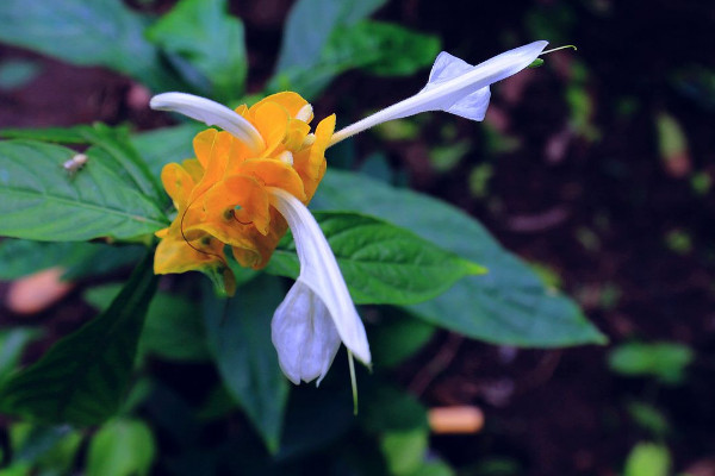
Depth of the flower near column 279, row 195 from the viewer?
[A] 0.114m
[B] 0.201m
B
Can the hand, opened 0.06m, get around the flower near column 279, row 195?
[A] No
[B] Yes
A
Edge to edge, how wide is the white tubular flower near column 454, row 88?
0.015m
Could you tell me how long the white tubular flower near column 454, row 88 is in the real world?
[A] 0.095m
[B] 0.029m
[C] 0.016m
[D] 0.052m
D
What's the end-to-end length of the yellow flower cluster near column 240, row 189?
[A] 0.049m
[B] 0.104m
A
